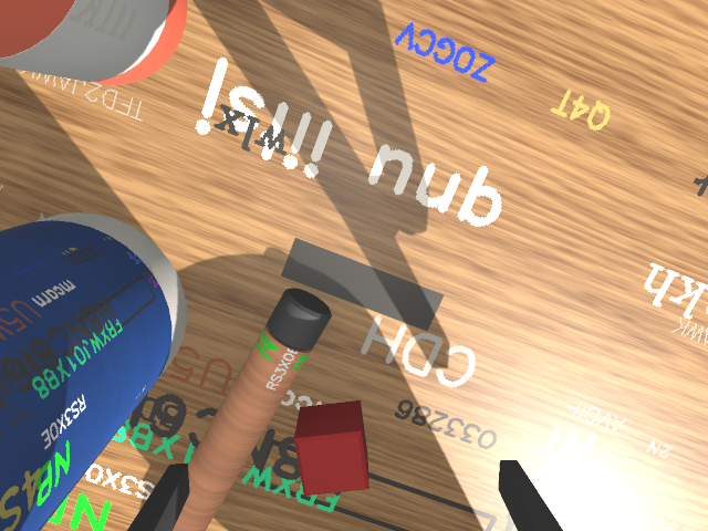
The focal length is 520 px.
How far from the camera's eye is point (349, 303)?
0.170 m

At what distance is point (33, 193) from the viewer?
0.161 m

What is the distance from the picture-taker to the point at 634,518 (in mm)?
192

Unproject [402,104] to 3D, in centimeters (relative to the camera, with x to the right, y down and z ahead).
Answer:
(1.4, -4.8, 15.5)

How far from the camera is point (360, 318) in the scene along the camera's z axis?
0.564 ft

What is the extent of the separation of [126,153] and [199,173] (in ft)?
0.074

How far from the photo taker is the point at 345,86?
15.3 centimetres

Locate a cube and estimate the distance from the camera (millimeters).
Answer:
(332, 448), 160 millimeters

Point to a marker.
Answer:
(251,403)

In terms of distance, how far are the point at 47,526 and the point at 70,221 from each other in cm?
12.2

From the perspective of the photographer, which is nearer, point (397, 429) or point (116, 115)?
point (116, 115)

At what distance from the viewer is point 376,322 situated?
6.78 inches

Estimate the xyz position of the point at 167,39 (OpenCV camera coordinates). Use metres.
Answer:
(-0.051, -0.062, 0.141)

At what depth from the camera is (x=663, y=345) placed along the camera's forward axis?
6.87 inches

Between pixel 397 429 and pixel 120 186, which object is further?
pixel 397 429

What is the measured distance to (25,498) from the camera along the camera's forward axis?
0.087 m

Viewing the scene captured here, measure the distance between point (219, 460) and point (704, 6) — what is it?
0.198 m

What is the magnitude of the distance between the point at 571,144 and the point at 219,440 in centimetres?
14.3
